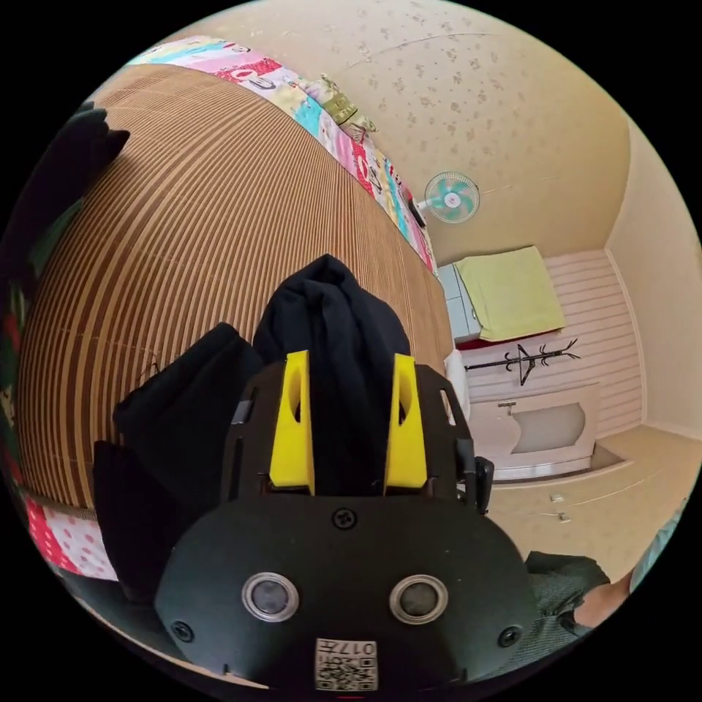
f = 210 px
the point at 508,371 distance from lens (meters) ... 2.09
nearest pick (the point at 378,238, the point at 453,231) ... point at 378,238
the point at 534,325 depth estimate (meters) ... 1.78
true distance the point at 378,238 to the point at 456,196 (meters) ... 1.09
